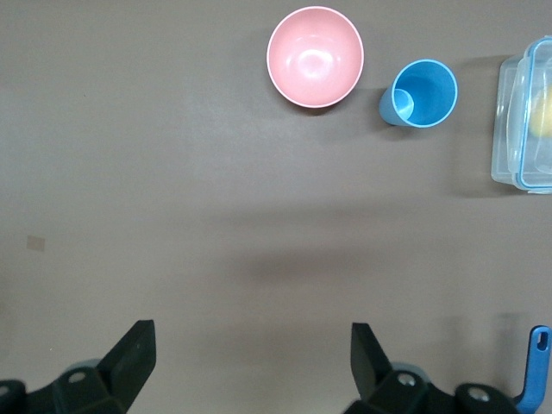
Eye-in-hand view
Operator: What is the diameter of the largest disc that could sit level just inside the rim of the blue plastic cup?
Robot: 0.077 m
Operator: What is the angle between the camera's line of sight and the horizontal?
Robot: 82 degrees
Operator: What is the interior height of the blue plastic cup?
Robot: 0.097 m
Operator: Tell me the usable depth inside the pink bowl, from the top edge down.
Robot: 0.039 m
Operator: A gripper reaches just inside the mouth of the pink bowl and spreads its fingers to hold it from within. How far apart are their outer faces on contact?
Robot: 0.125 m
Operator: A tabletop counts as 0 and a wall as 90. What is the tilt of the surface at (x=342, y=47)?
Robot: 45 degrees
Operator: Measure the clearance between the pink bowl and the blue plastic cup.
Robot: 0.039 m
